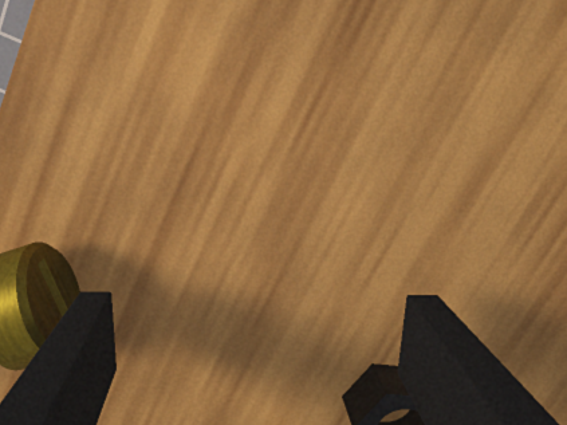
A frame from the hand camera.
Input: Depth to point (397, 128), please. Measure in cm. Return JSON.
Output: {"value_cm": 12.7}
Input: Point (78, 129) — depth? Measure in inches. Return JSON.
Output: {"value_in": 4.6}
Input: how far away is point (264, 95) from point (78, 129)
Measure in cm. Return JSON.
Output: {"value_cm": 5.1}
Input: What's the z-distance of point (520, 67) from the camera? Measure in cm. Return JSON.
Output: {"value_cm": 12.6}
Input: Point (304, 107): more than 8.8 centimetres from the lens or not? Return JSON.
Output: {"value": true}
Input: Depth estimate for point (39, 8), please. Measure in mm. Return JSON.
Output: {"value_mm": 106}
